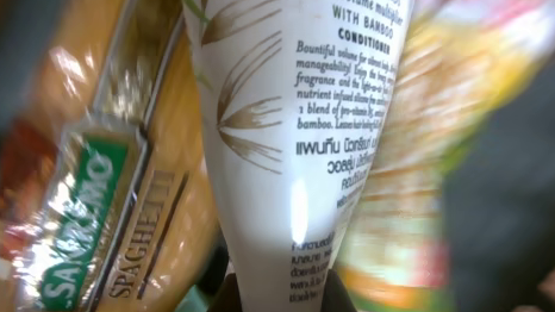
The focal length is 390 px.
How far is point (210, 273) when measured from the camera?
0.16 m

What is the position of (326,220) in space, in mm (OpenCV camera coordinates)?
(9, 12, 74)

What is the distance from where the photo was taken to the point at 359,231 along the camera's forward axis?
7.10 inches

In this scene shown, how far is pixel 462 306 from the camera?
18.3 centimetres

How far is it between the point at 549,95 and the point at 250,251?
0.16 m

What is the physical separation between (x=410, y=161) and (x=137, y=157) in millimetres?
114

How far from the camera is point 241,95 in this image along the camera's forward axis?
0.228 ft

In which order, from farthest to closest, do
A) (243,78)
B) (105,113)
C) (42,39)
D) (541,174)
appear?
(541,174), (42,39), (105,113), (243,78)

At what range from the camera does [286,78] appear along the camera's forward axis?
6.8 centimetres

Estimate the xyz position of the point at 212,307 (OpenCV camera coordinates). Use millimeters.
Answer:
(-13, 31, 78)

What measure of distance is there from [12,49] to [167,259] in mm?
99

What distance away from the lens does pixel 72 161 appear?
0.12 m

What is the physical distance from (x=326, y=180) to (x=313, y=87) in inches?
0.70

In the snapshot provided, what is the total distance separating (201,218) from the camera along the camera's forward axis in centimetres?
15.0

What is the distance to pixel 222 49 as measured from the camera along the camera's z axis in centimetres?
6.9

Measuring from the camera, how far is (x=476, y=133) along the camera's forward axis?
0.553 feet

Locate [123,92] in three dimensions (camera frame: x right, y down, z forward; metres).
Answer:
(-0.049, -0.020, 0.123)

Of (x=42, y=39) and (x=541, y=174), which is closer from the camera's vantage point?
(x=42, y=39)

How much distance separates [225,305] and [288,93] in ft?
0.14

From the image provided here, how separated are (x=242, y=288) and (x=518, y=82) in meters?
0.15

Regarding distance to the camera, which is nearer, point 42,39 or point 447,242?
point 42,39

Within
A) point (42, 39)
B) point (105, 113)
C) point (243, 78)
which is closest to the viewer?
point (243, 78)

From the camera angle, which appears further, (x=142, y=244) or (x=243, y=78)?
(x=142, y=244)
